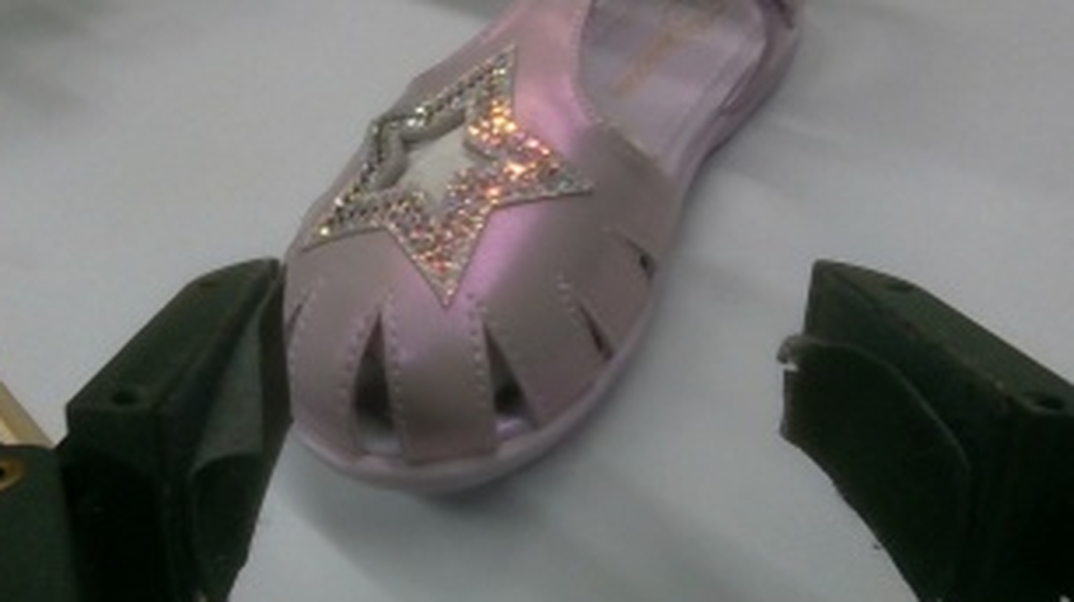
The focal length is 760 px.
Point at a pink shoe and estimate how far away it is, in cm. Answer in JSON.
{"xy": [481, 253], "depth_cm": 12.3}
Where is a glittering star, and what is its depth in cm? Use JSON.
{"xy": [512, 173], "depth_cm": 12.9}
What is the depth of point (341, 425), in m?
0.12
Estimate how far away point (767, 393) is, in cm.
14.7
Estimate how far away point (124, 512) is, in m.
0.07
